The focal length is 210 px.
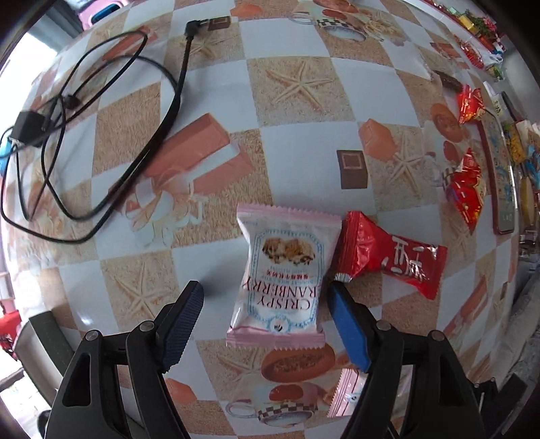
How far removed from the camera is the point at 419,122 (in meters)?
0.108

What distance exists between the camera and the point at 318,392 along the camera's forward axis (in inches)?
4.48

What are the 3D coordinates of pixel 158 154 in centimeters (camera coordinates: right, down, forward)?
(-6.3, -4.5, 10.5)

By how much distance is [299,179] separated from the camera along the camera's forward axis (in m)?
0.107

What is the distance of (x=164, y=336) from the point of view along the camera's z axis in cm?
6.2

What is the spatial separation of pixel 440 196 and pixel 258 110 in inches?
5.51

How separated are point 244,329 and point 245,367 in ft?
0.140

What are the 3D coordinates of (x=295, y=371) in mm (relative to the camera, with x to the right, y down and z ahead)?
(20, 93, 113)

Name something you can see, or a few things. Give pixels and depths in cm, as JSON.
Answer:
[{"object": "red snack pack", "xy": [388, 255], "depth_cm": 10.0}, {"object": "pink Crispy Cranberry snack pack", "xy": [284, 280], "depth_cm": 9.9}]

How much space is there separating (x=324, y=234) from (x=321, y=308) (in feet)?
0.145

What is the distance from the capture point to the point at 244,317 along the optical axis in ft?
0.311

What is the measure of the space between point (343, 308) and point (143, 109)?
6.54 inches

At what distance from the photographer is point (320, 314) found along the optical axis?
0.366 ft

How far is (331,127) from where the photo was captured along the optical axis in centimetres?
10.7

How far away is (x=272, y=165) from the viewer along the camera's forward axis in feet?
0.349
